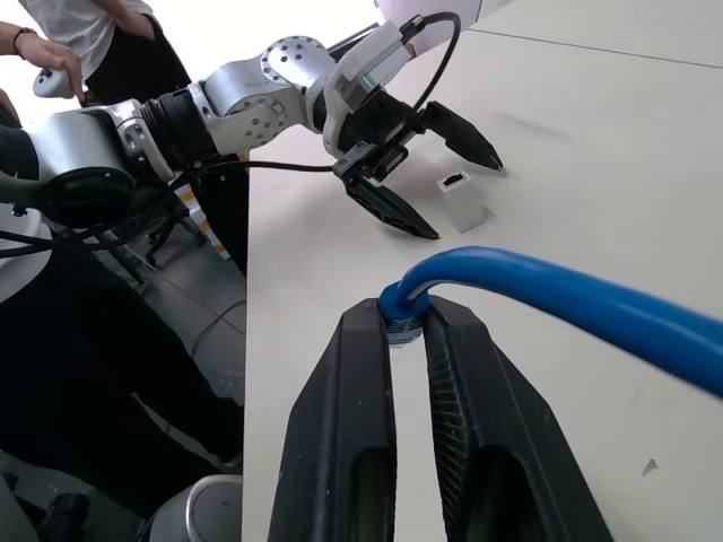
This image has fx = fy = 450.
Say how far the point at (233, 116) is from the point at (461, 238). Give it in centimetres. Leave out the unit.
18.8
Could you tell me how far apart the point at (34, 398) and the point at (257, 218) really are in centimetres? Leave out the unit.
49.4
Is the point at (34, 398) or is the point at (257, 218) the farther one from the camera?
point at (34, 398)
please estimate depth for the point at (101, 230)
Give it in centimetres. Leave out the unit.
32.5
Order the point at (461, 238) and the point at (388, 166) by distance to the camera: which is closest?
point at (461, 238)
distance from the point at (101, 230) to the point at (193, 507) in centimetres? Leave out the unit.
21.6
